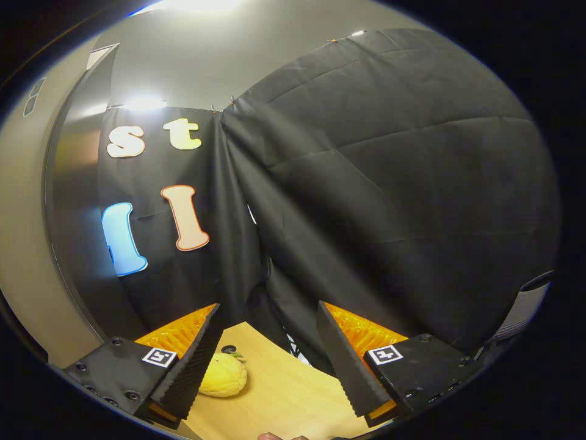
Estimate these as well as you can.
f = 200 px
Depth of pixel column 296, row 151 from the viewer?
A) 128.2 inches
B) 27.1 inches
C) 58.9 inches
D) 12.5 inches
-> B
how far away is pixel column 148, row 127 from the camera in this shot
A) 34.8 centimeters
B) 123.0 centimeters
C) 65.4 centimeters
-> C
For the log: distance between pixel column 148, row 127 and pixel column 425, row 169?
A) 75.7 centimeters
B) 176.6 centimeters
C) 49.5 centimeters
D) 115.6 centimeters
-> D
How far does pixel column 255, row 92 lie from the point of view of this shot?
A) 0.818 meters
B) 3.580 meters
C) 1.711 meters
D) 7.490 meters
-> A
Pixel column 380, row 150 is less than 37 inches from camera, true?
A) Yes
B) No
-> A
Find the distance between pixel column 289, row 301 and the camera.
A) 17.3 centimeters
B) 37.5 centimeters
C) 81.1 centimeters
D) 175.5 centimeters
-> C
